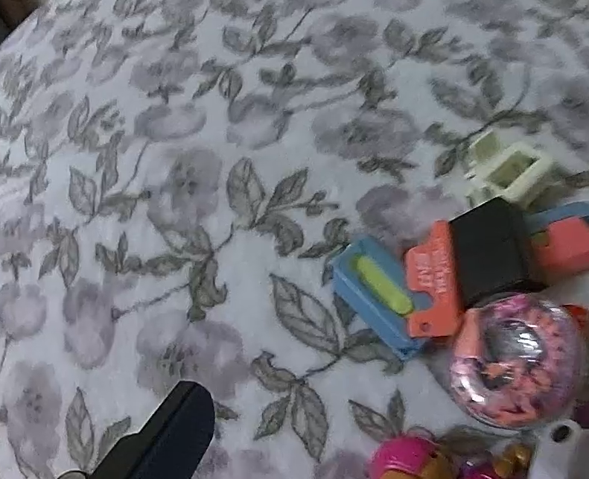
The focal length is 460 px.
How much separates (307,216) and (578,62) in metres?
0.303

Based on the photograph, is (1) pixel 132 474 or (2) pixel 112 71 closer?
(1) pixel 132 474

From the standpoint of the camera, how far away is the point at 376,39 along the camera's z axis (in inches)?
16.00

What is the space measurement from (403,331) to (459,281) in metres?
0.043

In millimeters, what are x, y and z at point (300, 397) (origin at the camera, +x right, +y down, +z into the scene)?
(1, 95, 268)

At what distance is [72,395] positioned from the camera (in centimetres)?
29.5

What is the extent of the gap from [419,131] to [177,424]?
305 millimetres

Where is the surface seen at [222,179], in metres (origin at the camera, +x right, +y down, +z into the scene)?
(-0.058, -0.047, 0.356)

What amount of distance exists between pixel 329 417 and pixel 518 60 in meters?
0.348

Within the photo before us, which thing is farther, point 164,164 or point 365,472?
point 164,164

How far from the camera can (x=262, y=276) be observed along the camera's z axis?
31.0 cm

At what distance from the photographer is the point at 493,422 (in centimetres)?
21.4

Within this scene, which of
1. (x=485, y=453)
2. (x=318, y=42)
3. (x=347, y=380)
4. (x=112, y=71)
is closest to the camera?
(x=485, y=453)

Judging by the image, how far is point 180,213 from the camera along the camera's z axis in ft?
1.141

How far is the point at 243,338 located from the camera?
0.292 meters

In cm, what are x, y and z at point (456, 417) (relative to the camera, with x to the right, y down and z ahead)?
(9.1, 10.6, 24.3)

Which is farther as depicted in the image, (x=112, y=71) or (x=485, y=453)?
(x=112, y=71)

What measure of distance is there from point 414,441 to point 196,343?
15.5cm

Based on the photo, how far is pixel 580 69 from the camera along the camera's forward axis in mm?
351

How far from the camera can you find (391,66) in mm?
385

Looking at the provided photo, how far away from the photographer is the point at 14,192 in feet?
1.331

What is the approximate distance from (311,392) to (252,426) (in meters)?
0.043

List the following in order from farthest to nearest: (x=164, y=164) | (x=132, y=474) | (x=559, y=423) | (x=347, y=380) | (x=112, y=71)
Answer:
(x=112, y=71) > (x=164, y=164) > (x=347, y=380) > (x=559, y=423) > (x=132, y=474)
